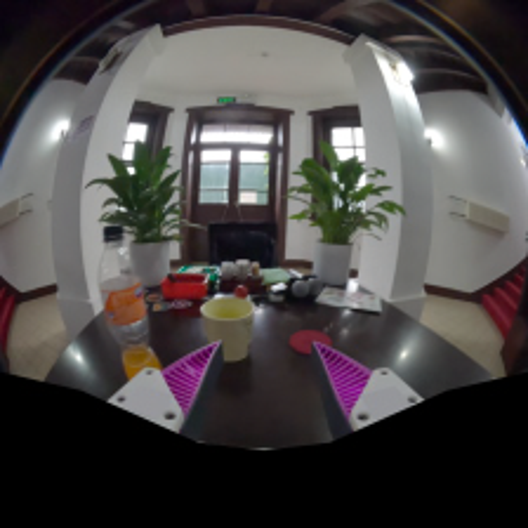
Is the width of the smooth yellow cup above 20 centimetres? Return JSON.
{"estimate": false}
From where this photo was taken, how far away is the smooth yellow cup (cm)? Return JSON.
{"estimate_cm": 31.3}
